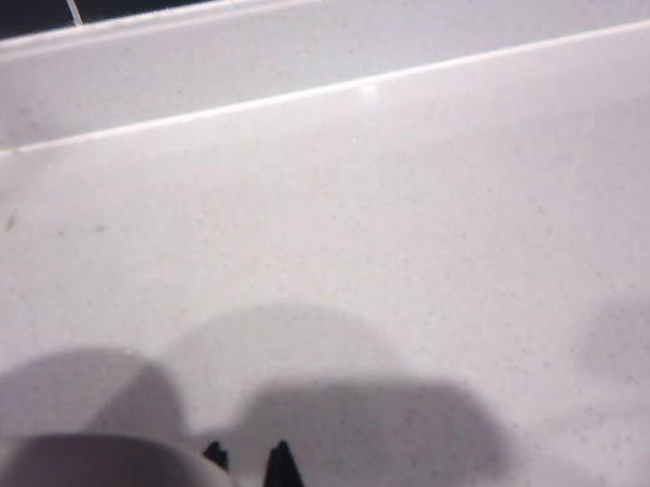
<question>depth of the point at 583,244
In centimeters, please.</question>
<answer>about 21.9 cm</answer>
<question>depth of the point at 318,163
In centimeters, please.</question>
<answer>about 27.5 cm</answer>
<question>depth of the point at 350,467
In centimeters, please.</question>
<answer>about 16.2 cm</answer>
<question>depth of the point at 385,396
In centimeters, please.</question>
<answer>about 17.8 cm</answer>
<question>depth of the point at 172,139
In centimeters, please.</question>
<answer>about 30.3 cm</answer>
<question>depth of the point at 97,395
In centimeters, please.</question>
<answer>about 18.8 cm</answer>
